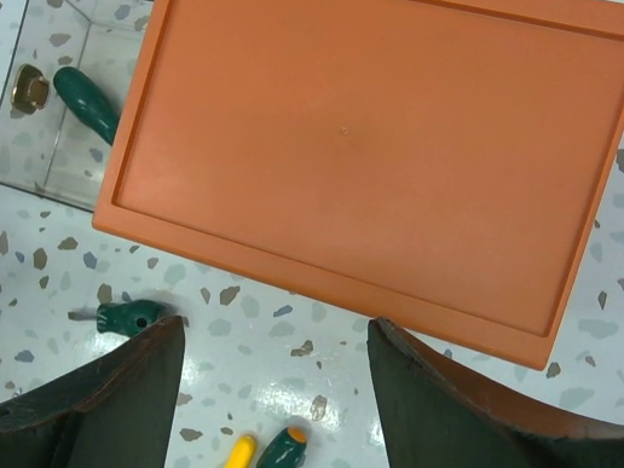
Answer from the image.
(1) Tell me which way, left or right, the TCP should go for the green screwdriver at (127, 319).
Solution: left
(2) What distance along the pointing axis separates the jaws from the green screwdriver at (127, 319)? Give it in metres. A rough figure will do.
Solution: 0.12 metres
